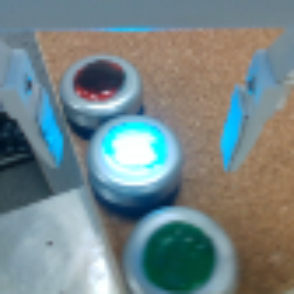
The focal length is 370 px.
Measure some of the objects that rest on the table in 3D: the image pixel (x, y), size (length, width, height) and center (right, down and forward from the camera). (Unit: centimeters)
- glowing blue push button: [134, 162], [6.4, 6.1, 4.4], [-0.9, 1.5, 26.8] cm

